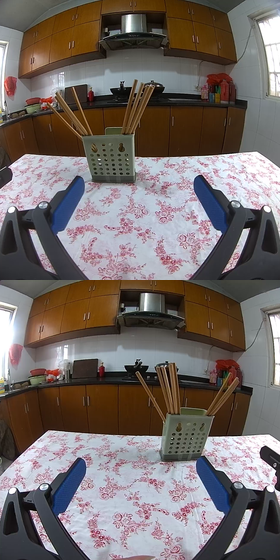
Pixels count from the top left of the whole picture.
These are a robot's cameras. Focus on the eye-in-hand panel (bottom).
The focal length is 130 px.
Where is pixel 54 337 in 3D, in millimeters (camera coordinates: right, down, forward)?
(-1294, -1239, 1408)

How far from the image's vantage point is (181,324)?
141.8 centimetres

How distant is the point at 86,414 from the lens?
4.973 feet

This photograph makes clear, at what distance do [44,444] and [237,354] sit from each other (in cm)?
273.7

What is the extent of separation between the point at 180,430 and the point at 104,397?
1267mm

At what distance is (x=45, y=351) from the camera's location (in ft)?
5.570

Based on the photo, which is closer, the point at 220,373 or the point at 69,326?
the point at 69,326

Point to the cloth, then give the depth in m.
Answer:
(120,487), 0.267 m

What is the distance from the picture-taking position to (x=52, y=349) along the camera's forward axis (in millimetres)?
1701

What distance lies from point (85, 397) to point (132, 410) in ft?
1.911

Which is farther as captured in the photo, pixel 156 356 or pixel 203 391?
pixel 156 356

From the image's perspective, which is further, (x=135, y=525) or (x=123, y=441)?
(x=123, y=441)

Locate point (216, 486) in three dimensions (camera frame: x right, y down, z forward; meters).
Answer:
(0.051, 0.045, 0.070)

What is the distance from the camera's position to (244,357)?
59.21 inches

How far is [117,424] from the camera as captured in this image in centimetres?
157.9

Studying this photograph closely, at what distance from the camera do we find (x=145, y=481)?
0.945 ft

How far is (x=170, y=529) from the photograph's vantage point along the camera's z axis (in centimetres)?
16.7

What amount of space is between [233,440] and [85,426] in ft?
5.058
